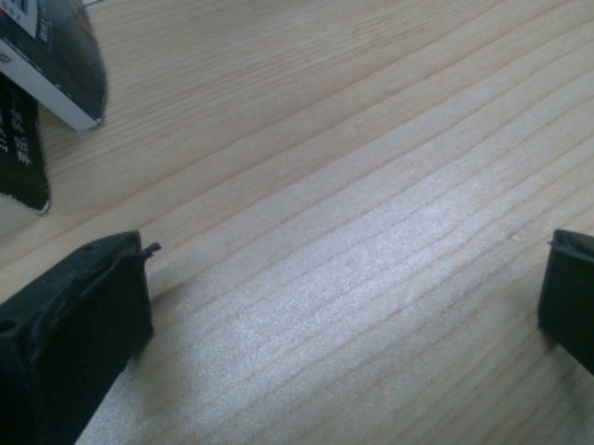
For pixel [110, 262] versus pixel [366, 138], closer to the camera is pixel [110, 262].
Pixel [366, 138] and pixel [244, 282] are 2 inches apart.
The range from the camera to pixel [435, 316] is 4 inches.
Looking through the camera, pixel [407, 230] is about 4 inches away.
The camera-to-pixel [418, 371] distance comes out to 4 inches.
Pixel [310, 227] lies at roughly 4 inches from the camera.
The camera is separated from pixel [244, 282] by 4 inches.
